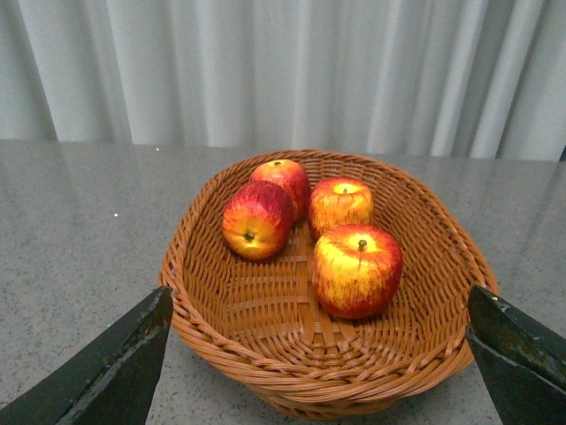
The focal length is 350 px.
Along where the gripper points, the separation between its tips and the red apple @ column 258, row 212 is 19.6 centimeters.
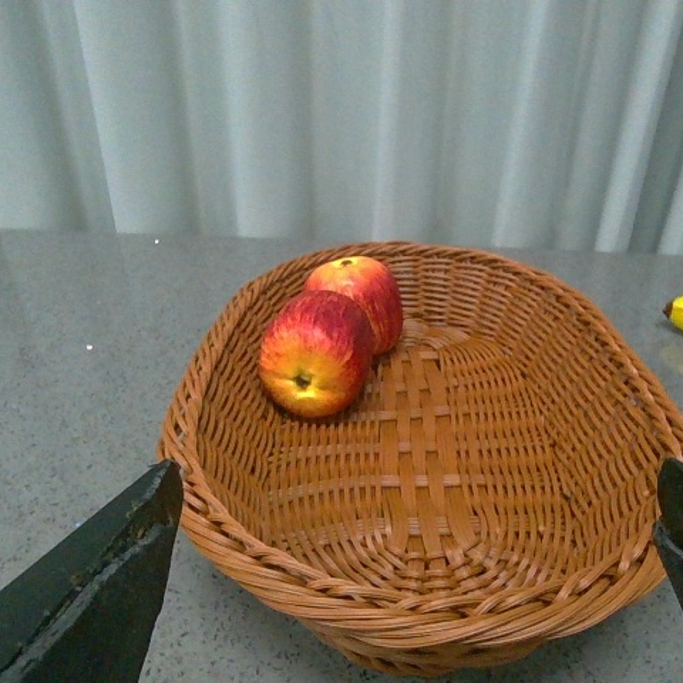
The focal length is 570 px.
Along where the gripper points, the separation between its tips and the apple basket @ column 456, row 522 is 11.9 centimeters.
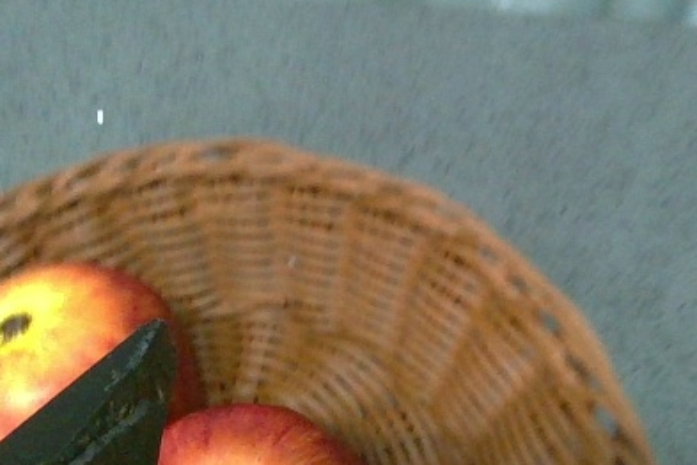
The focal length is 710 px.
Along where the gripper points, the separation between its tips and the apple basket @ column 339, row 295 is 11.7 centimeters.
